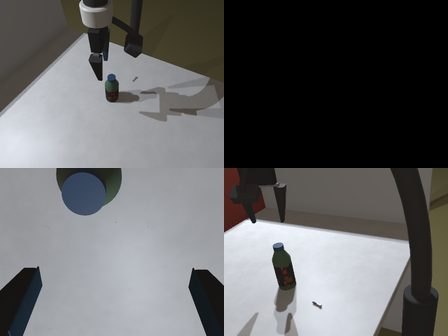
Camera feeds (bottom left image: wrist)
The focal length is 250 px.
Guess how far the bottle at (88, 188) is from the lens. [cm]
It's 16.4 centimetres away.
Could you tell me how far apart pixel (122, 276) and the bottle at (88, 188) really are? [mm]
roughly 234 millimetres
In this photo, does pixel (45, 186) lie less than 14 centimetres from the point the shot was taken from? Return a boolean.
false
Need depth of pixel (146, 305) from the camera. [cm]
Roughly 41.4 centimetres from the viewpoint.
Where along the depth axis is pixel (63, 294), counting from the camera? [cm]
That's 40.2 centimetres.
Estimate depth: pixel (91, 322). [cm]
I'd say 43.6 centimetres.
